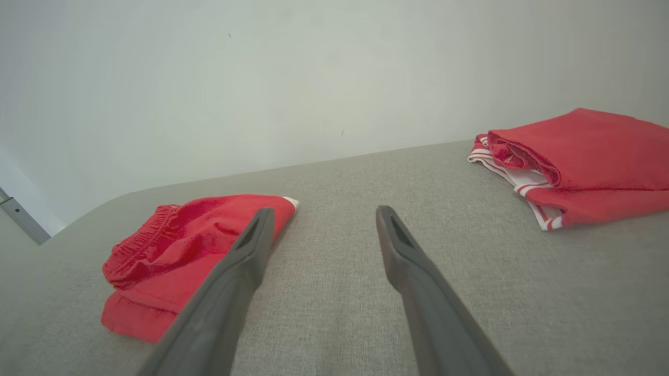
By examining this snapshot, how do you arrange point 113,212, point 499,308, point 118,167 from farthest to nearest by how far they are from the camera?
point 118,167 > point 113,212 > point 499,308

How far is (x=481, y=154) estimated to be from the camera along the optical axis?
0.321 meters

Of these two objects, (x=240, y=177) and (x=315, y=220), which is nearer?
(x=315, y=220)

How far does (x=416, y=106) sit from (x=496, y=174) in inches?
12.08

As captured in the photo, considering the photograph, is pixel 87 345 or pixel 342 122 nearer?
pixel 87 345

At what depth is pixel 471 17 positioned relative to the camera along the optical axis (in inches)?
17.61

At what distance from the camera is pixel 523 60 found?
18.42 inches

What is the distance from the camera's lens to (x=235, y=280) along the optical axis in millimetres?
75

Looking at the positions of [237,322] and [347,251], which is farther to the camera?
[347,251]

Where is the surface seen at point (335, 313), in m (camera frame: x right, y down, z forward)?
(0.000, 0.080, 0.191)

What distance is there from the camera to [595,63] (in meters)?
0.449

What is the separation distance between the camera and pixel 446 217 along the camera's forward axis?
0.247 m

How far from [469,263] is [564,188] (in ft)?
0.383

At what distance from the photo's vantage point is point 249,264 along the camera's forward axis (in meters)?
0.083

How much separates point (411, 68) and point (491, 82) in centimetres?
16.0

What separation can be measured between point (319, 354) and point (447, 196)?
20.2 centimetres

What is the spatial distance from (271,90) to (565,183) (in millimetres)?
546

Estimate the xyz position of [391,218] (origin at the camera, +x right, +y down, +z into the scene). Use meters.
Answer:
(0.022, 0.004, 0.100)

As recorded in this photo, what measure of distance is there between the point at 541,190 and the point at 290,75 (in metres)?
0.503

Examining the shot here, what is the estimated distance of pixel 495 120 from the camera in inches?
20.90

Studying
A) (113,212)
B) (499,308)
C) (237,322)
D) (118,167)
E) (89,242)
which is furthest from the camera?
(118,167)

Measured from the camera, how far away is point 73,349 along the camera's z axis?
216 mm

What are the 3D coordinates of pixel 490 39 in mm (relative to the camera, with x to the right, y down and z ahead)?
(287, -310, 460)
